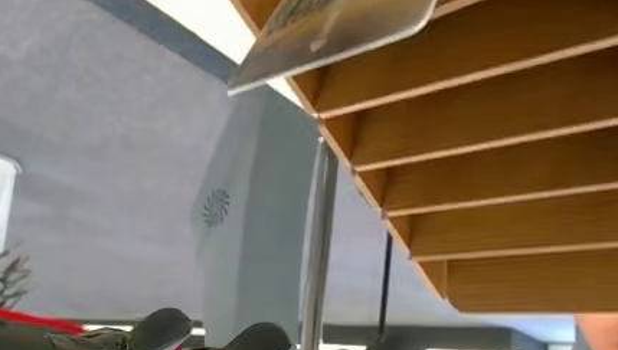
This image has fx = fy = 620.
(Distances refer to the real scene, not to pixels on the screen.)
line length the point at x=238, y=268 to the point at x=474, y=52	113.5 cm
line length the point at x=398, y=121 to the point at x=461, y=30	4.2 cm
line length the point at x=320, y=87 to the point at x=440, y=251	8.3 cm
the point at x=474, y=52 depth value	19.1 cm
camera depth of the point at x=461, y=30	19.7 cm
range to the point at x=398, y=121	22.8 cm
